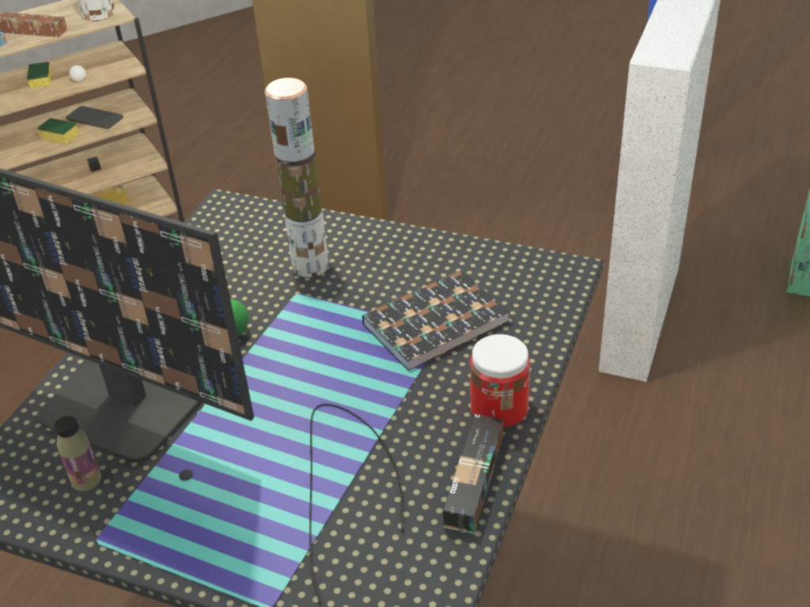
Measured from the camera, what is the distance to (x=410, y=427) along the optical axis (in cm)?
157.4

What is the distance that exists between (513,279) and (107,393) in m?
0.71

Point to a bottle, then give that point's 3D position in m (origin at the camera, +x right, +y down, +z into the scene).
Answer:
(77,454), at (-0.460, 0.213, 1.462)

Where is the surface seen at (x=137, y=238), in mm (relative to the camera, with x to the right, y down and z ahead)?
(-344, -84, 1340)

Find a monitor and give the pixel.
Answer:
(120, 312)

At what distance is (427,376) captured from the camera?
165.7cm

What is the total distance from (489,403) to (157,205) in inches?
76.87

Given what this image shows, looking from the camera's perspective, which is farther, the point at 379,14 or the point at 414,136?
the point at 379,14

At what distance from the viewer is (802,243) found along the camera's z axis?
113.32 inches

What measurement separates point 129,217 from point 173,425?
1.302 ft

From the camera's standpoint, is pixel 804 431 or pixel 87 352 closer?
pixel 87 352

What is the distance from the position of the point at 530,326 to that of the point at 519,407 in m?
0.23

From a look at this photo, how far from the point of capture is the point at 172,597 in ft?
4.49

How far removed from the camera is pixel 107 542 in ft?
4.70

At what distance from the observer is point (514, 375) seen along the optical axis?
150.2 cm

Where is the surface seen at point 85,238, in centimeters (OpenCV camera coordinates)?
(-42.7, -8.7, 139.5)

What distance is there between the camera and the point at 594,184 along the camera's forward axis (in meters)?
3.47

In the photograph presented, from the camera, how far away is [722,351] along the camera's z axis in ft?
9.28

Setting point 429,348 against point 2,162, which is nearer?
point 429,348
